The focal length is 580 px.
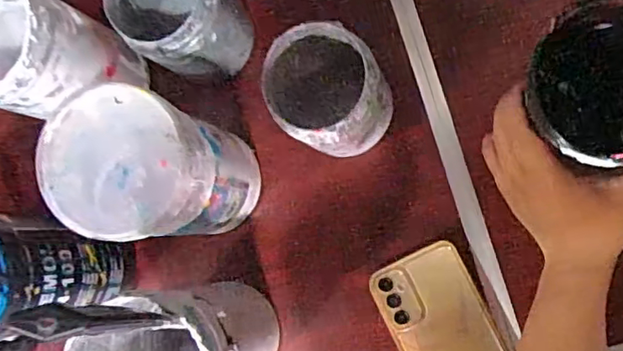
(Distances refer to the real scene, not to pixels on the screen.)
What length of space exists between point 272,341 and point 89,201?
0.181 m

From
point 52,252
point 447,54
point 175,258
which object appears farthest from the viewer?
point 175,258

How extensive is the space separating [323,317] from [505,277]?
156 mm

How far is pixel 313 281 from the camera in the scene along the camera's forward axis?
487 millimetres

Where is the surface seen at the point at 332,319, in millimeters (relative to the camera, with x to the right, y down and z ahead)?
(18, 123, 480)

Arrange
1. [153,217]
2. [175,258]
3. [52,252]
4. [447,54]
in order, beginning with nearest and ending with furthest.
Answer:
[153,217] → [52,252] → [447,54] → [175,258]

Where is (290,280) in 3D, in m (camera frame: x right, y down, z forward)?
(-0.017, 0.091, 0.489)

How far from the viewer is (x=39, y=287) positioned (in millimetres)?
409

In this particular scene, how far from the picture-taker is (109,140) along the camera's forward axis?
37.3cm

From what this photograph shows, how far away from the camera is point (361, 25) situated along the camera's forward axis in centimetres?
49.6

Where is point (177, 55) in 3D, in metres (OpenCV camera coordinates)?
(-0.098, -0.088, 0.452)

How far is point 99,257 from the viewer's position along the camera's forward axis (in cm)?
47.6

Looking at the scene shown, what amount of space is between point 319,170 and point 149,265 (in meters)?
0.180

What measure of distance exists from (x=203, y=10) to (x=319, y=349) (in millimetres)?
281

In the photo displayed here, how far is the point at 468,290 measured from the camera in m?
0.439

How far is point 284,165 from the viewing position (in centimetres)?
50.4

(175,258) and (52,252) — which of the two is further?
(175,258)

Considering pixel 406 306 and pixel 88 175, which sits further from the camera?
pixel 406 306

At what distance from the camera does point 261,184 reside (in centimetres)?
50.1

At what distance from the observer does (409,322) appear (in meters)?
0.448

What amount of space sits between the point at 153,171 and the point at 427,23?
0.255 meters

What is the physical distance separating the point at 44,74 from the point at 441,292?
32.4 centimetres
